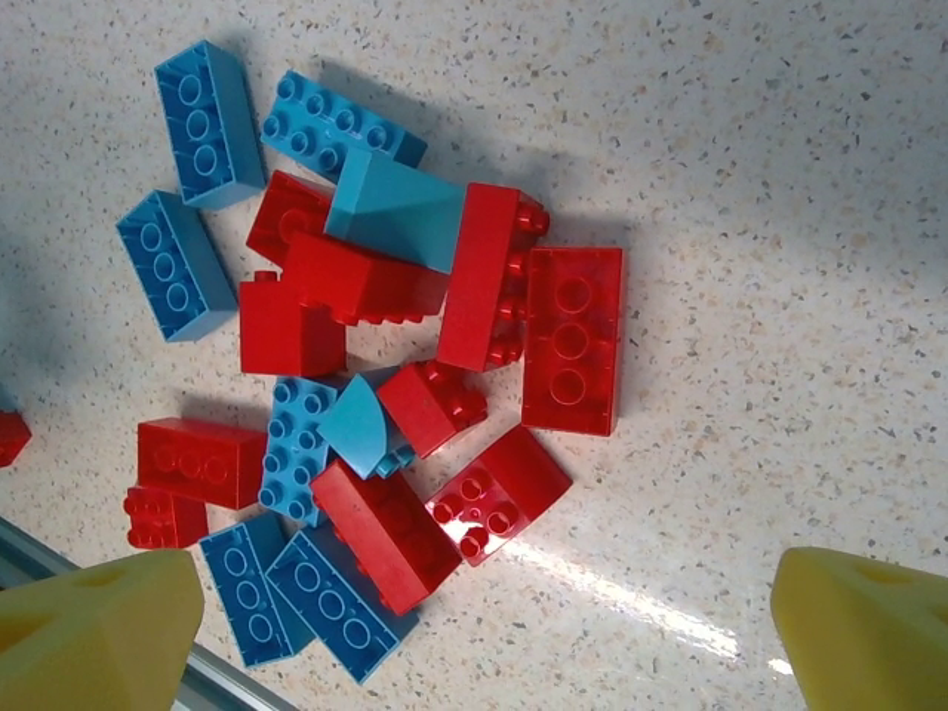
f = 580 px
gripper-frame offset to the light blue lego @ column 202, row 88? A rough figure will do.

Left by 12 centimeters, up by 7 centimeters, forward by 21 centimeters.

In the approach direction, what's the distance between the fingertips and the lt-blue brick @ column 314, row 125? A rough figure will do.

Around 18 centimeters.

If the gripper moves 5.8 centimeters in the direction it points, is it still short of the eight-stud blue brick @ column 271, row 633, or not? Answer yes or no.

Yes.

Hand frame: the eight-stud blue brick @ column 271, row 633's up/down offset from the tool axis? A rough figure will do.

Down by 15 centimeters.

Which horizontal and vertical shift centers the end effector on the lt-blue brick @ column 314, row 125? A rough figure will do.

Left by 7 centimeters, up by 5 centimeters.

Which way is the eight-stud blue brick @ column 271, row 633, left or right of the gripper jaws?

Left.

